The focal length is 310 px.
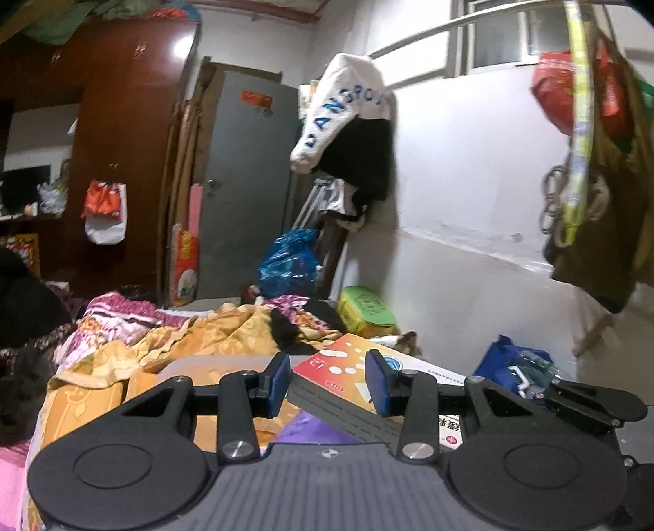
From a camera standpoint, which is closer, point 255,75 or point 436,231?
point 436,231

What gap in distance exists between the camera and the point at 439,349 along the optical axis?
3.457 feet

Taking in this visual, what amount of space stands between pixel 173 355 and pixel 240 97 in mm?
2206

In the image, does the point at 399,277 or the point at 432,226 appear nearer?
the point at 432,226

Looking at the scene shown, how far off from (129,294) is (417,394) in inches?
94.74

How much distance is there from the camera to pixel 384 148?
1277 millimetres

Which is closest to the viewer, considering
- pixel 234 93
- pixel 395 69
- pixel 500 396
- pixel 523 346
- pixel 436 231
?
pixel 500 396

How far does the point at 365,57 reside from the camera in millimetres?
1090

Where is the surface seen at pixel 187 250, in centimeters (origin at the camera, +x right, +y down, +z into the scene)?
(-112.3, -31.6, 226.5)

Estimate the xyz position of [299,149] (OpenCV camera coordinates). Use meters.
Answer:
(-0.106, -0.551, 1.107)

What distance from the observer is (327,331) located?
1182 mm

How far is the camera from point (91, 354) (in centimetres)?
68.1

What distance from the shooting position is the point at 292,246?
5.549 feet

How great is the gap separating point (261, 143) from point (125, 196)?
1.21 m

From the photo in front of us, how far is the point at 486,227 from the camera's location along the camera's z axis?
0.87m

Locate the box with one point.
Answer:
(347, 375)

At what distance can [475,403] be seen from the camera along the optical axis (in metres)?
0.08

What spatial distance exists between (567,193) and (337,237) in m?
1.31
